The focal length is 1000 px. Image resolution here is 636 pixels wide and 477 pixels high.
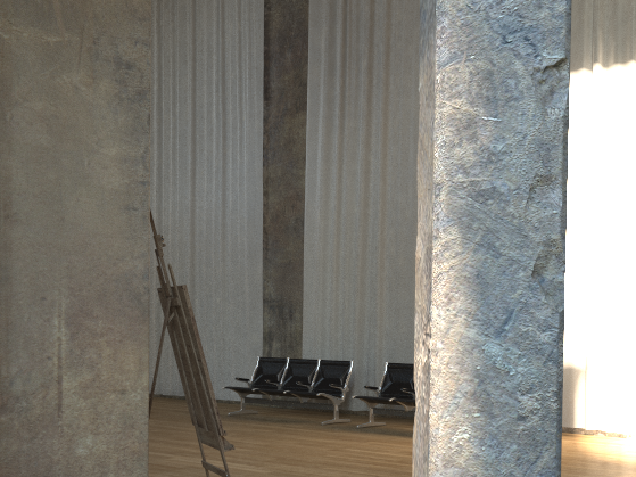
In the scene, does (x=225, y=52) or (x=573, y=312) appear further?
(x=225, y=52)

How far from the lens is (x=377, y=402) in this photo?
12612 millimetres

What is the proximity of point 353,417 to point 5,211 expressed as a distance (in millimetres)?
9311

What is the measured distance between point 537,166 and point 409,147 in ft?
38.1

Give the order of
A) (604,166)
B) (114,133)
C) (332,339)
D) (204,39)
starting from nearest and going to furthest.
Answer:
(114,133), (604,166), (332,339), (204,39)

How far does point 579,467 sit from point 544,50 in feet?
24.2

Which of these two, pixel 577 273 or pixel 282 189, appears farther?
pixel 282 189

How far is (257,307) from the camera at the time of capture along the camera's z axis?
15755mm

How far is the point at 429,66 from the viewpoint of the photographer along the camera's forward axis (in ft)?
8.24

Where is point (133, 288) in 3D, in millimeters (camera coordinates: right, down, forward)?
(-1057, 296, 5891)

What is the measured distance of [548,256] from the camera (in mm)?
2387

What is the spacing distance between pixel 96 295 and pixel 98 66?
1260 millimetres

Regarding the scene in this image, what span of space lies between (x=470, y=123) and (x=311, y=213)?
12.7 meters

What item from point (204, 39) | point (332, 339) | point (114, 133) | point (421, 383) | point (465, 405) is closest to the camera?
point (465, 405)

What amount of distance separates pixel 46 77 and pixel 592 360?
8.05 metres

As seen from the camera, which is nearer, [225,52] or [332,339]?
[332,339]

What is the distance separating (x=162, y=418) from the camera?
537 inches

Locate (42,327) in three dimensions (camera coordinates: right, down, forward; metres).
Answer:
(-1.46, 0.48, 5.44)

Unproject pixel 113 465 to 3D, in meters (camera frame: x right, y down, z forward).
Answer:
(-1.17, 1.29, 5.71)

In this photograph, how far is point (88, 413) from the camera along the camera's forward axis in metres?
5.61

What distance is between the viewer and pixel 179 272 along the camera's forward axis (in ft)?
55.6

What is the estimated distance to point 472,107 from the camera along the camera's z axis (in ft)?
7.84

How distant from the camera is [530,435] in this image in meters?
2.33
